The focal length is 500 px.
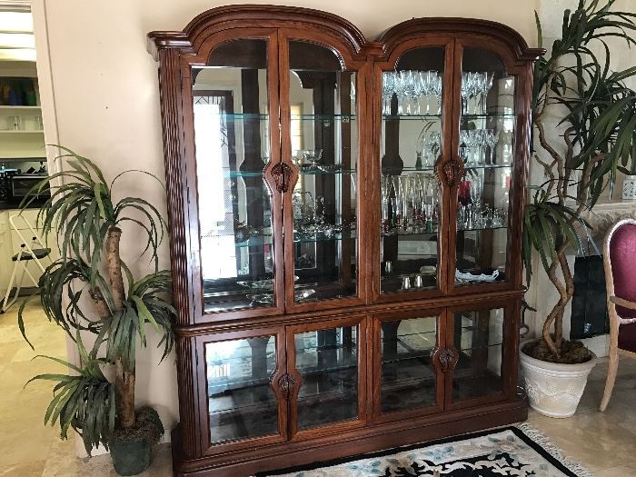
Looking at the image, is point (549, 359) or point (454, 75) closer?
point (454, 75)

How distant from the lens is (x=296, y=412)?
7.63 feet

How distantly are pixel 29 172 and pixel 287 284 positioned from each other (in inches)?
178

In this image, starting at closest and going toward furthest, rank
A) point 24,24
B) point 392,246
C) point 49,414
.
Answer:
1. point 49,414
2. point 392,246
3. point 24,24

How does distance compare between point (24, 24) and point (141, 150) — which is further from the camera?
point (24, 24)

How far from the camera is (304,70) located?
2152 mm

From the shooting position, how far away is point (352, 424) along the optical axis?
7.90ft

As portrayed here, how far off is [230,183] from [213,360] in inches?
30.7

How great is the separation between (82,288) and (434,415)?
1.82m

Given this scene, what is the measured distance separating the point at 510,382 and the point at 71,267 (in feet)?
7.29

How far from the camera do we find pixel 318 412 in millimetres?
2414

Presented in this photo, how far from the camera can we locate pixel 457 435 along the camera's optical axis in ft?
8.46

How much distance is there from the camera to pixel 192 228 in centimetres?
207

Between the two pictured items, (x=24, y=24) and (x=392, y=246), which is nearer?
(x=392, y=246)

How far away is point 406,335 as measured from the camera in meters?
2.51

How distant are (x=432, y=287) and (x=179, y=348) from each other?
1217 millimetres

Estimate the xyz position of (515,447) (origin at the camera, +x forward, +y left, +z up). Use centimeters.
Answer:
(246, -97, -102)

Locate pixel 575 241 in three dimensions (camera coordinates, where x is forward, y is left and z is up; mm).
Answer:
(2490, -1275, -13)

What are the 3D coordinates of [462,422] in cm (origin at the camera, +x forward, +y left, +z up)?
(259, -74, -95)

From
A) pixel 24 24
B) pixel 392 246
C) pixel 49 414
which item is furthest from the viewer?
pixel 24 24

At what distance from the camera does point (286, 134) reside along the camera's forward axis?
2.12m

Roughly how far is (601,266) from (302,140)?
7.92 ft

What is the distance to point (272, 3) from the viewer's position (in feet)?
7.74
